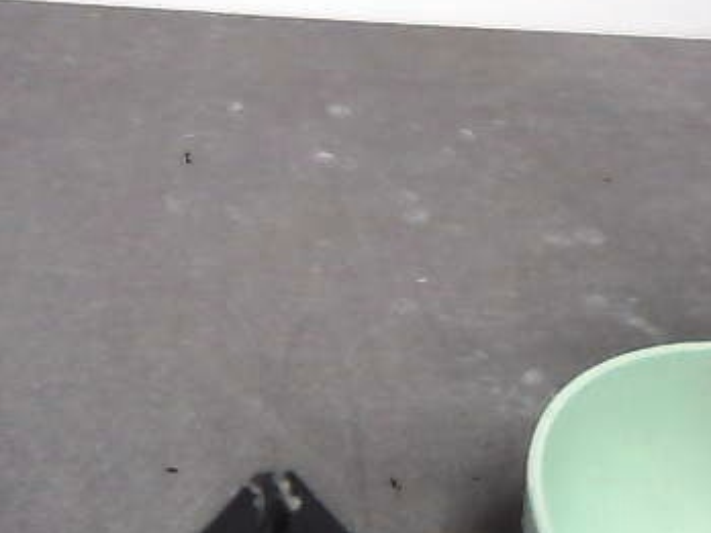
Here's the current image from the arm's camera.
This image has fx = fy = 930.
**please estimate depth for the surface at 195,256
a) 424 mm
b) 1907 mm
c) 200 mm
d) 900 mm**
a

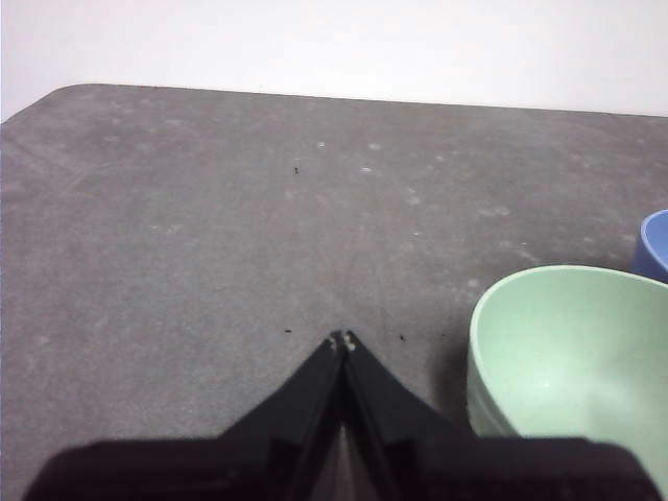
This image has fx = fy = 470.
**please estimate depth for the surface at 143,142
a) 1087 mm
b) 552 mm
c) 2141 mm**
b

